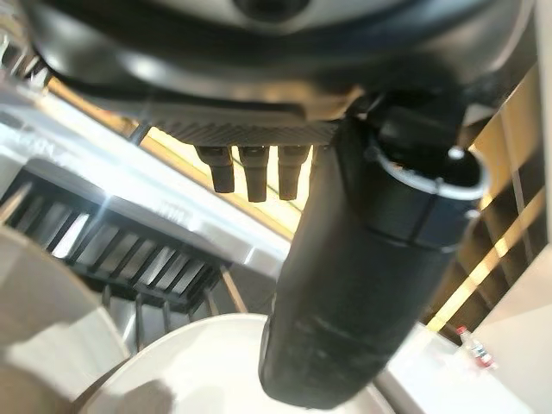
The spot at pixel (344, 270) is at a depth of 6.2 cm.
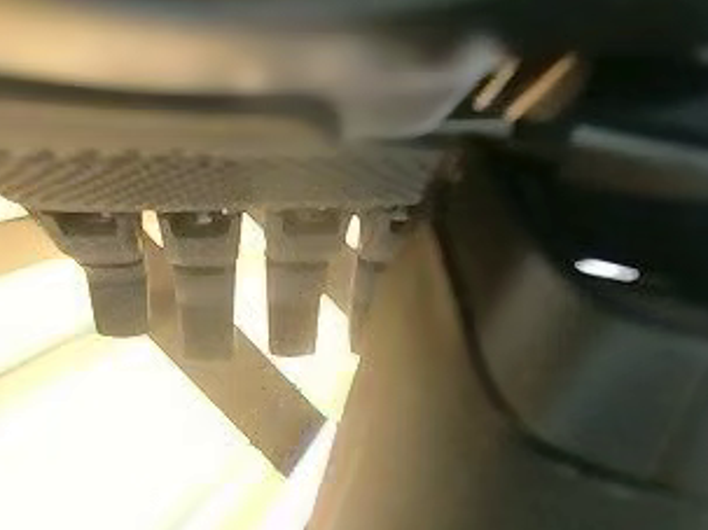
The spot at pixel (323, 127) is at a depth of 6.3 cm.
